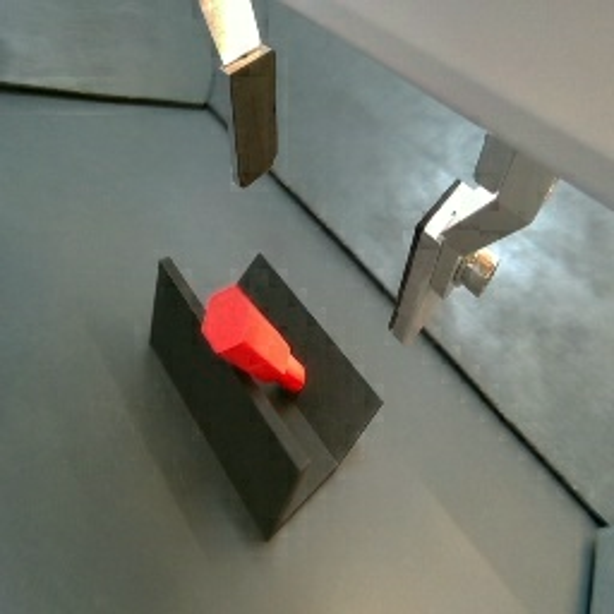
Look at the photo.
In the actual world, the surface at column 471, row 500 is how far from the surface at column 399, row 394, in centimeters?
8 cm
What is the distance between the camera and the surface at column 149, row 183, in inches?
14 in
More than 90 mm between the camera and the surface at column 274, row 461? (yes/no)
Yes
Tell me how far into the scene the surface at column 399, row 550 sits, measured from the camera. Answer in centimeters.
22 cm
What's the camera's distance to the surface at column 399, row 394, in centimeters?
30 cm
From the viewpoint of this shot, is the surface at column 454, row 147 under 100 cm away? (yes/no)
Yes
